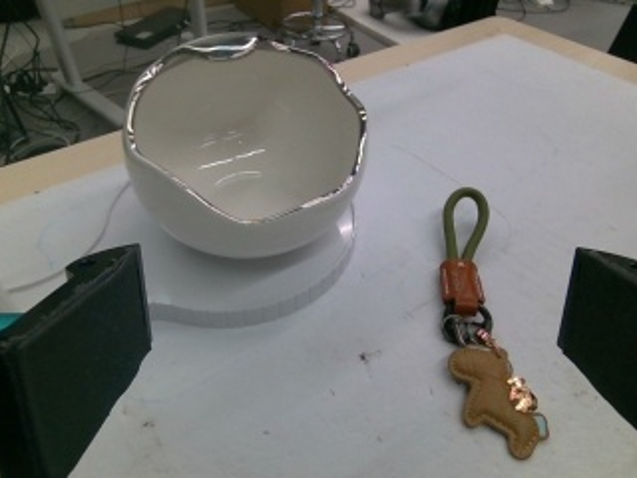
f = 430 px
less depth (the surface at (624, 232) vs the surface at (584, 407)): the surface at (584, 407)
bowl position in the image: (247, 150)
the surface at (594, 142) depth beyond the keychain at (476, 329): 16.1 centimetres
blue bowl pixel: not found
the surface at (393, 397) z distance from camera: 22.3 centimetres
